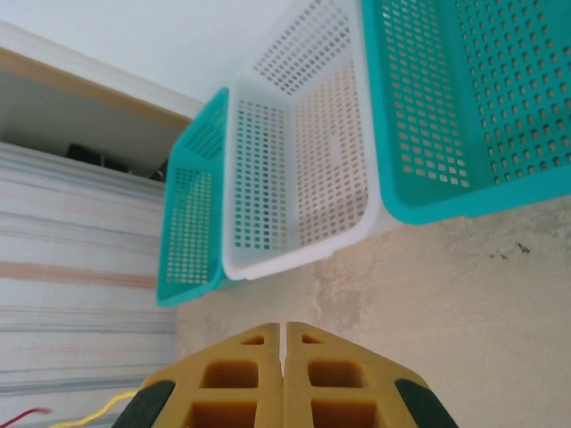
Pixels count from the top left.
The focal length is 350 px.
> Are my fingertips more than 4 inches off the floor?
Yes.
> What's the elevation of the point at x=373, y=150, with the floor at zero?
4.2 inches.
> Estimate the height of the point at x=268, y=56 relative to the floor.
3.5 inches.
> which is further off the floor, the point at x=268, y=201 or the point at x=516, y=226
The point at x=268, y=201.
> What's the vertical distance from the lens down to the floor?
12.9 inches.
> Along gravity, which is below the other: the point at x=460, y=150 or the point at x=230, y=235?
The point at x=460, y=150.
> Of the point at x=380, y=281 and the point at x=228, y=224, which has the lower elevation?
The point at x=380, y=281.
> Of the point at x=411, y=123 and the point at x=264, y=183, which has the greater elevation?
The point at x=411, y=123.
